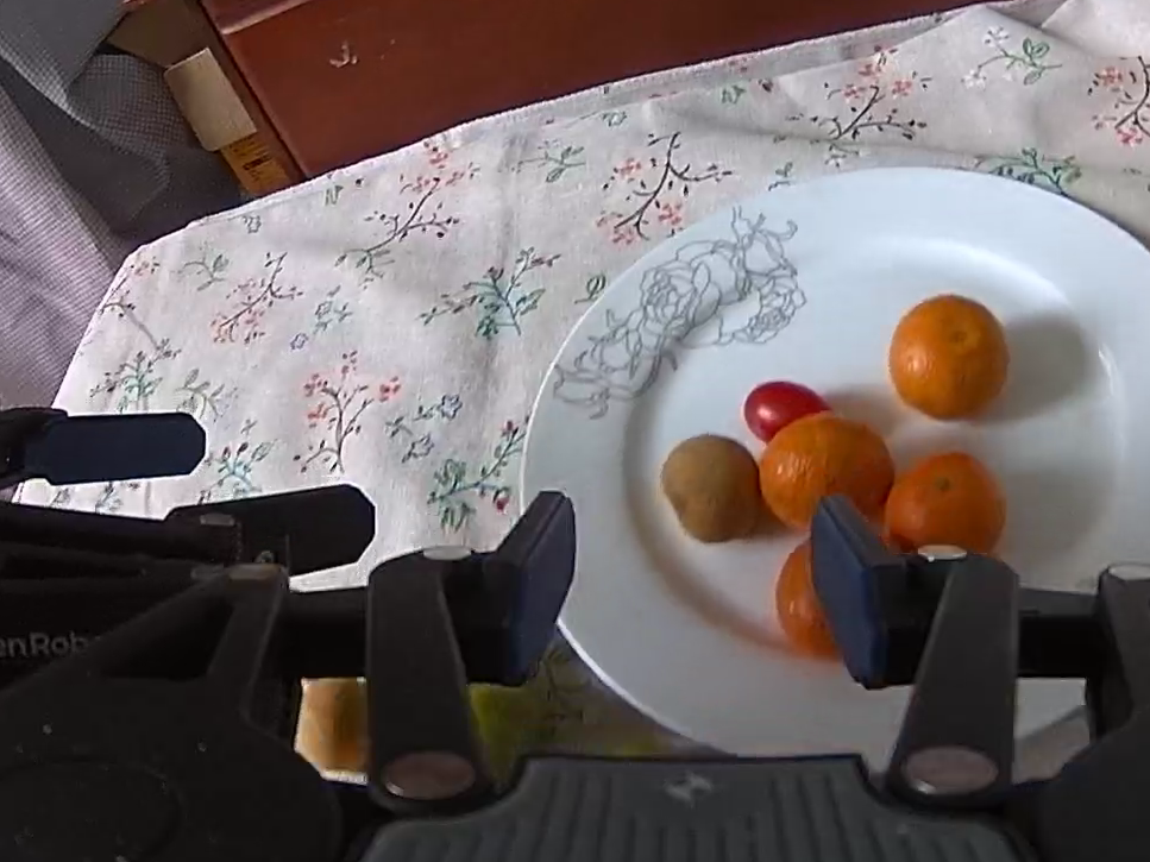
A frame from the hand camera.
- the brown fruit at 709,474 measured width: 2.5 centimetres
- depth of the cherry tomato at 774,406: 24.5 centimetres
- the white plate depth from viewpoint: 22.3 centimetres
